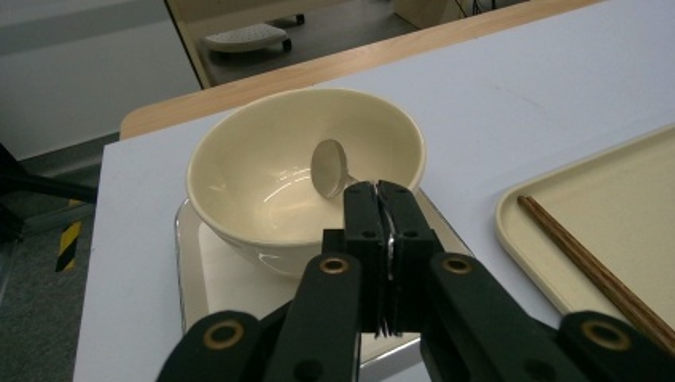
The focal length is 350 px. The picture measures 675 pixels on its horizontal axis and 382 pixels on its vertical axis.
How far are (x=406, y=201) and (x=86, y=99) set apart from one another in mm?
1410

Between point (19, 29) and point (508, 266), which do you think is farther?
point (19, 29)

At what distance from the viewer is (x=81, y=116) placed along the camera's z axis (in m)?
1.192

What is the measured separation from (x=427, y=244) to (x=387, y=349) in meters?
0.106

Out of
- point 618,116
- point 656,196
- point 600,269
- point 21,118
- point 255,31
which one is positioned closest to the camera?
point 600,269

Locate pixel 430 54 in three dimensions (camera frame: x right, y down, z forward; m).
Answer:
(0.101, -0.149, 0.377)

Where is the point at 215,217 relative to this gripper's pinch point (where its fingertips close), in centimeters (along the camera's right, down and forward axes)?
(-7.0, 0.5, 5.6)

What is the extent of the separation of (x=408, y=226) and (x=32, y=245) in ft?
4.648

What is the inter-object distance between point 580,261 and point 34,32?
1.399m

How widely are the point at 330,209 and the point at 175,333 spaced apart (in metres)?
0.116

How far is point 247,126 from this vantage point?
21.1cm

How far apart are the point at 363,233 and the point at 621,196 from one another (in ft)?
0.727

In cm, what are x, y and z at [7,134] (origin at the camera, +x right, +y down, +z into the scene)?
(-108.4, -18.6, 112.5)

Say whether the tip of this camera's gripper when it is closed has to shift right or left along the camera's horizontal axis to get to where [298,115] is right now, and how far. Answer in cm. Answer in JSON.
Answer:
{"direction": "left", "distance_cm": 3.5}

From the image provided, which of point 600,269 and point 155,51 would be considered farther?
point 155,51

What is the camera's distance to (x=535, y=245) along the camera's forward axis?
20.0 cm

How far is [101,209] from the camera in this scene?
0.845ft

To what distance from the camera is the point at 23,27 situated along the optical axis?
0.987 meters

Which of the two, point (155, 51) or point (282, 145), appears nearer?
point (282, 145)

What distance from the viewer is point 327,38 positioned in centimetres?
184.0

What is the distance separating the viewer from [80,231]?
1108 mm

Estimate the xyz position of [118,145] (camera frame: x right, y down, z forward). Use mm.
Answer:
(-199, -41, 311)

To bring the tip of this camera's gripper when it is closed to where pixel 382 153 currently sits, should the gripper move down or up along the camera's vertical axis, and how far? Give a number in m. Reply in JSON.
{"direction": "up", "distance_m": 0.030}

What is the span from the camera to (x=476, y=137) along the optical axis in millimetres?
276

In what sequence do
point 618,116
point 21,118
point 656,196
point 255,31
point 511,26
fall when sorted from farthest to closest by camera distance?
1. point 255,31
2. point 21,118
3. point 511,26
4. point 618,116
5. point 656,196

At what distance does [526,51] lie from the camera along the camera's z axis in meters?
0.364

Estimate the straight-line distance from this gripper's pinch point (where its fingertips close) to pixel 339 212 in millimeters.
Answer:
118
